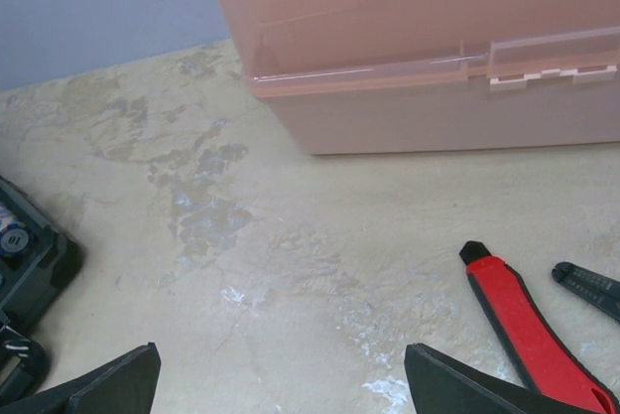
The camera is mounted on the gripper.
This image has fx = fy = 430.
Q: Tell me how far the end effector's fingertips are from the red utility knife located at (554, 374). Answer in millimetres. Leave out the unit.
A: 216
